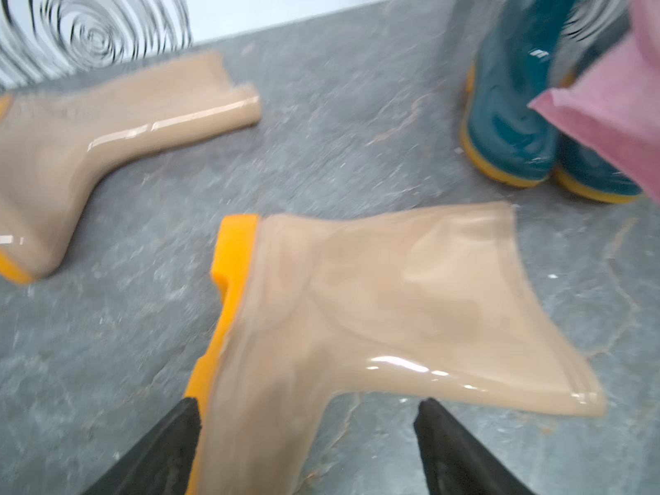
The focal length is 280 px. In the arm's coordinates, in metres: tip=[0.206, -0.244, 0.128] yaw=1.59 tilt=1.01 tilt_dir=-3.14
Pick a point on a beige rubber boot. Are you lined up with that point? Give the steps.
Beige rubber boot: pixel (19, 176)
Spot straight below the gripper: (306, 419)
Error right in the image ≈ -0.245 m
Error up in the image ≈ 0.167 m
Image right, in the arm's axes = (cos(yaw), sin(yaw)) = (cos(1.59), sin(1.59)) = (-0.019, 1.000)
Image up, in the arm's axes = (-sin(yaw), cos(yaw)) = (-1.000, -0.019)
Move = error right × image right + error up × image up = -0.245 × (-0.019, 1.000) + 0.167 × (-1.000, -0.019) = (-0.162, -0.248) m
Goal = tip + move = (0.206, -0.244) + (-0.162, -0.248) = (0.044, -0.492) m
Length of the move = √((-0.162)² + (-0.248)²) = 0.296 m
Lined up (within 0.02 m)? 0.296 ≥ 0.02, so no
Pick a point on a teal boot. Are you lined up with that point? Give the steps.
Teal boot: pixel (508, 138)
Spot straight below the gripper: (306, 419)
Error right in the image ≈ 0.212 m
Error up in the image ≈ 0.237 m
Image right, in the arm's axes = (cos(yaw), sin(yaw)) = (cos(1.59), sin(1.59)) = (-0.019, 1.000)
Image up, in the arm's axes = (-sin(yaw), cos(yaw)) = (-1.000, -0.019)
Move = error right × image right + error up × image up = 0.212 × (-0.019, 1.000) + 0.237 × (-1.000, -0.019) = (-0.241, 0.207) m
Goal = tip + move = (0.206, -0.244) + (-0.241, 0.207) = (-0.035, -0.037) m
Length of the move = √((-0.241)² + 0.207²) = 0.318 m
Lined up (within 0.02 m)? 0.318 ≥ 0.02, so no
